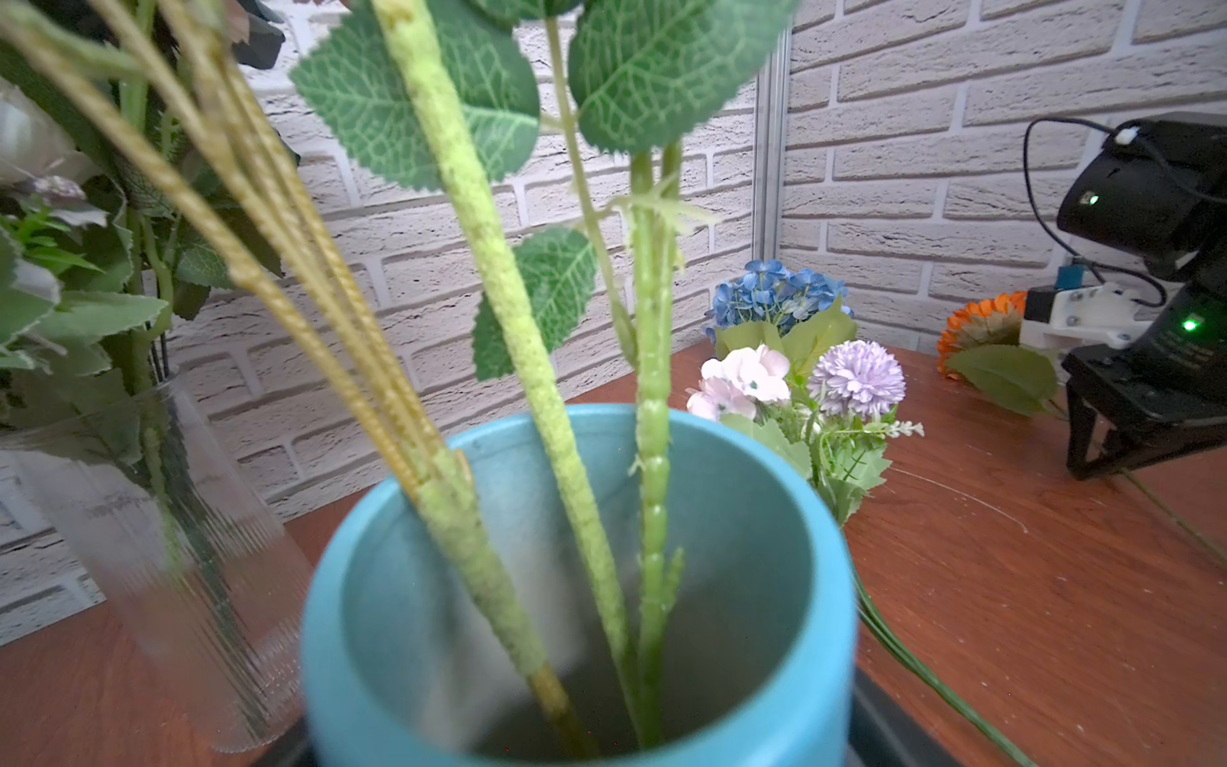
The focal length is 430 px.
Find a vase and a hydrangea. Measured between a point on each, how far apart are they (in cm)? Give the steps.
Vase: at (189, 555), depth ≈ 22.1 cm
Hydrangea: at (858, 385), depth ≈ 33.9 cm
Offset in the image plane ≈ 42.3 cm
Depth offset = 33.9 - 22.1 = 11.8 cm
Distance = √(offset in the image plane² + depth offset²) = √(42.3² + 11.8²) = 43.9 cm
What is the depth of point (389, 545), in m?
0.076
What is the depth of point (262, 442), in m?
0.425
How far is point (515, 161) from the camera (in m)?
0.076
